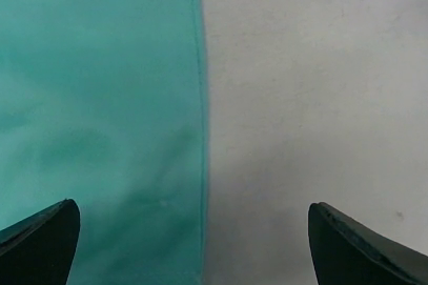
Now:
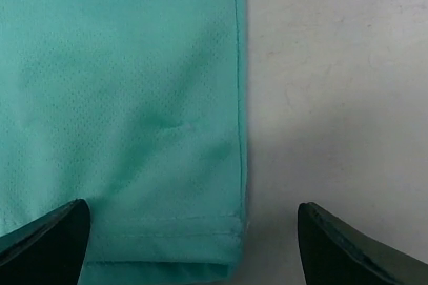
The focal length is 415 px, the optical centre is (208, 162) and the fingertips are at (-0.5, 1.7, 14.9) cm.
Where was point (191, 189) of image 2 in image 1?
[161, 252]
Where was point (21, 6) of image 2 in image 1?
[32, 112]
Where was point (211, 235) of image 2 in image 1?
out of view
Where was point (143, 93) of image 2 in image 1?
[128, 177]
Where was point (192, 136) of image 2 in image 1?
[164, 211]
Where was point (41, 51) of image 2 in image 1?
[48, 145]
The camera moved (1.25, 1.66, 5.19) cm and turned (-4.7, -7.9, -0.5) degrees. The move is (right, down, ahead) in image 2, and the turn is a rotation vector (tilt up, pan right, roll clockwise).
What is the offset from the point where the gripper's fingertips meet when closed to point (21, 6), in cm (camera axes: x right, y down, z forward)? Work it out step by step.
Match in image 1: (32, 112)
Lens distortion: small
Corrected for the turn = (32, 112) rotated by (4.7, 7.9, 0.5) degrees = (95, 79)
Disparity in x = 95 - 21 = 74 px
Pixels from centre = 95 - 208 = -113 px
Depth = (focal length * move right - pixels from centre * move ahead) / disparity = (415 * 1.25 - (-113) * 5.19) / 74 = (518.75 - (-586.47)) / 74 = 1105.22 / 74 = 14.9 cm
Right of the camera = (x - centre x) * depth / focal length = (21 - 208) * 14.9 / 415 = -6.7 cm
Down from the camera = (y - centre y) * depth / focal length = (6 - 162) * 14.9 / 415 = -5.6 cm
Offset = (right, down, depth) - fingertips = (-6.7, -5.6, 14.9) - (-0.5, 1.7, 14.9) = (-6.2, -7.3, 0.0) cm
Is that point where the fingertips would close? no
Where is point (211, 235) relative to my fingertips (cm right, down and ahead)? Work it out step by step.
Match in image 1: out of view, so can't triangulate
Estimated depth ~ 15.2 cm
Right of the camera = (x - centre x) * depth / focal length = (211 - 208) * 15.2 / 415 = 0.1 cm
Down from the camera = (y - centre y) * depth / focal length = (235 - 162) * 15.2 / 415 = 2.7 cm
Offset = (right, down, depth) - fingertips = (0.1, 2.7, 15.2) - (-0.5, 1.7, 14.9) = (0.6, 1.0, 0.3) cm
Is that point where the fingertips would close? yes
